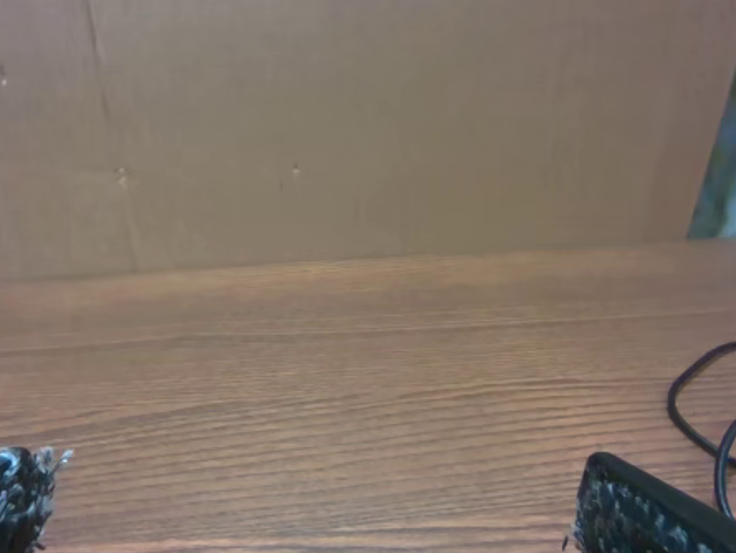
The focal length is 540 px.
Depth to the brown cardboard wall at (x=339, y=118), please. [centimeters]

Approximately 57.6 centimeters.

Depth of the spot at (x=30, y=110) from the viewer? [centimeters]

Approximately 52.8 centimeters.

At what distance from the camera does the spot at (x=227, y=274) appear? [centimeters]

Approximately 61.1 centimeters.

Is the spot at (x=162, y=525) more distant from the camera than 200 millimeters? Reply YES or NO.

YES.

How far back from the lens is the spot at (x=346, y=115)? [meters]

Approximately 0.577 meters.

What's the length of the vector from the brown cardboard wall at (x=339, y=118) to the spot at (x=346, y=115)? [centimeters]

Approximately 0.8 centimeters.

